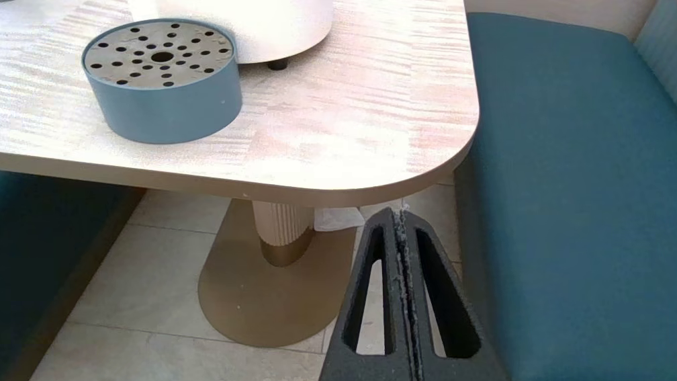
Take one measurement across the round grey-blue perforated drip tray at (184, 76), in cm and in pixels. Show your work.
Actual span: about 11.3 cm
Opposite edges: (94, 93), (237, 67)
Span in pixels = sqrt((237 - 94)^2 + (93 - 67)^2) = 145 px
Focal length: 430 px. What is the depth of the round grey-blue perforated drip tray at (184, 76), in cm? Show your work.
Distance = focal length * actual span / span in pixels = 430 * 11.3 / 145 = 33.5 cm
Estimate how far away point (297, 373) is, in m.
1.013
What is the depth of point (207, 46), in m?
0.373
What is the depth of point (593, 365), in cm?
58.8
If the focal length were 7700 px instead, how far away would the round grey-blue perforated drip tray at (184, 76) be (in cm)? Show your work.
Distance = focal length * actual span / span in pixels = 7700 * 11.3 / 145 = 600.1 cm
